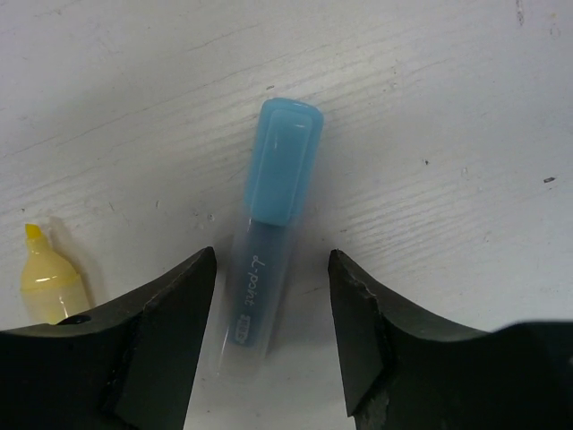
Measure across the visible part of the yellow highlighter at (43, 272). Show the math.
True span ≈ 2.1 cm
Edges: (20, 282), (70, 262)
Apparent span = sqrt((70 - 20)^2 + (282 - 262)^2) = 54 px
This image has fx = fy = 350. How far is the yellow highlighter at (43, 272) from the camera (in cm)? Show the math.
Distance from the camera = focal length * true span / apparent span = 350 * 2.1 / 54 = 13.6 cm
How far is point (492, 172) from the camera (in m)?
0.142
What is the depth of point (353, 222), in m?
0.147
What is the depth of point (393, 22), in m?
0.130
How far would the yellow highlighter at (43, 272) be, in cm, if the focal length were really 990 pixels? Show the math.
Distance from the camera = focal length * true span / apparent span = 990 * 2.1 / 54 = 38.5 cm
